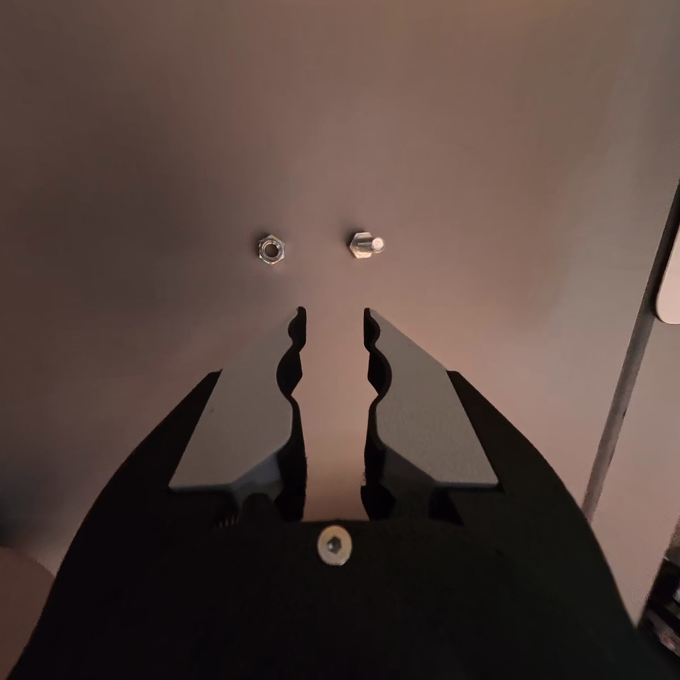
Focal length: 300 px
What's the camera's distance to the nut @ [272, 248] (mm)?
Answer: 199 mm
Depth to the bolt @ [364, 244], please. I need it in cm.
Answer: 19.4 cm
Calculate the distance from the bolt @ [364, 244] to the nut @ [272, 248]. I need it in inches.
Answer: 2.4 in
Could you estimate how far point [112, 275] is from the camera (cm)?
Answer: 18.2 cm
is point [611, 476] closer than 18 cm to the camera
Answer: nope
